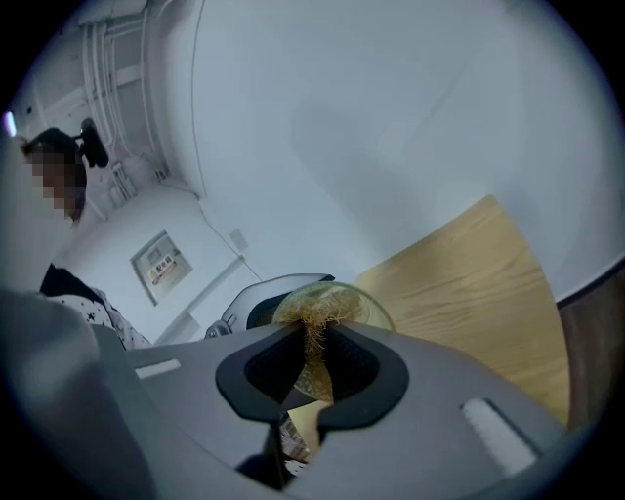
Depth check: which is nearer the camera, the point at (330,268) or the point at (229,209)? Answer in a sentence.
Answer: The closer one is the point at (330,268).
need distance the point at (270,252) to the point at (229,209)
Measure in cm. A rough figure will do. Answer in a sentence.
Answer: It comes to 48 cm.
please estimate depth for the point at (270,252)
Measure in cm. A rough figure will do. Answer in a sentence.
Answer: The camera is 109 cm from the point at (270,252).
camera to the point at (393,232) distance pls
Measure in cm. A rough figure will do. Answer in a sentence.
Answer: Its depth is about 47 cm.
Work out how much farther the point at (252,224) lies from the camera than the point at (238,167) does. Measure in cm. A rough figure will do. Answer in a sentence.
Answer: My estimate is 29 cm.
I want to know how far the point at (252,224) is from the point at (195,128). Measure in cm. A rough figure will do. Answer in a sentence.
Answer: I get 80 cm.
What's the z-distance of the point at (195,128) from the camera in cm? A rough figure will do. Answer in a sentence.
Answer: I'd estimate 67 cm.
